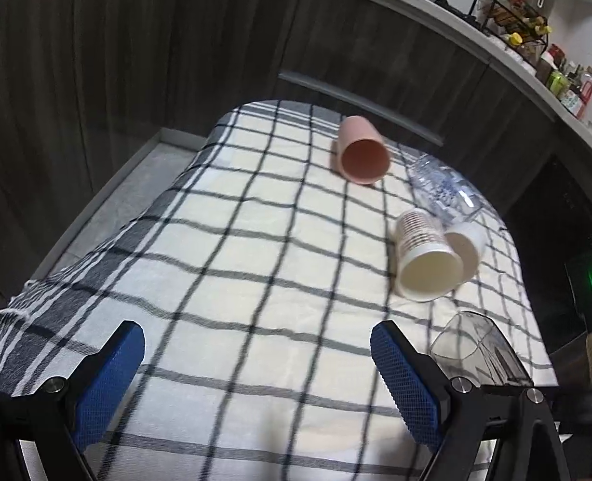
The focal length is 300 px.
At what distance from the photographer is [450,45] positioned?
2.148 ft

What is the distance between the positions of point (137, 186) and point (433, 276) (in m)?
0.942

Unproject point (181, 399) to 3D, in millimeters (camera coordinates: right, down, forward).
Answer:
(-75, 111, 172)

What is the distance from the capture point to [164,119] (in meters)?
0.989

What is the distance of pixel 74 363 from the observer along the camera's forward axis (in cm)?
12.9

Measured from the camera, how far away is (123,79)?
62.1 centimetres

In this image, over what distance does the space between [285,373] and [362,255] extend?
16.6 cm

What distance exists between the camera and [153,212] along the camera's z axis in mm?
268

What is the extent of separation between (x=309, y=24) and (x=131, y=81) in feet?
1.787

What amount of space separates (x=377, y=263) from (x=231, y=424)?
0.750ft

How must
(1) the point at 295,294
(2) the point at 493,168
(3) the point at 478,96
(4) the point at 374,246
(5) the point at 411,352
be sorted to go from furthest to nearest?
(2) the point at 493,168 → (3) the point at 478,96 → (4) the point at 374,246 → (1) the point at 295,294 → (5) the point at 411,352

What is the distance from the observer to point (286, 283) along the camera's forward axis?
0.890 feet

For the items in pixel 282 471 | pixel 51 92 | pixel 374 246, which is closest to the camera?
pixel 282 471

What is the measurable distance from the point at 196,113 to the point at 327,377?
1.009m

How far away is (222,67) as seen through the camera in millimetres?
828

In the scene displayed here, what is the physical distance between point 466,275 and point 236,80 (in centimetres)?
87.7

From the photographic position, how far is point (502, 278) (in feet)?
1.329

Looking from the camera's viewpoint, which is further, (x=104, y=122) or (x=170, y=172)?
(x=170, y=172)

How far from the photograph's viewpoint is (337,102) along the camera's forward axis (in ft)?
2.864

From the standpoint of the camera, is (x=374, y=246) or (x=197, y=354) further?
(x=374, y=246)

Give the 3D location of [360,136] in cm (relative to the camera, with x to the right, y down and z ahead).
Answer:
(9.0, -14.0, 37.7)

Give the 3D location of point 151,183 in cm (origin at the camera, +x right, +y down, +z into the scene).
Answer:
(-49.8, -20.0, 92.6)

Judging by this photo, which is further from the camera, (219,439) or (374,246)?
(374,246)
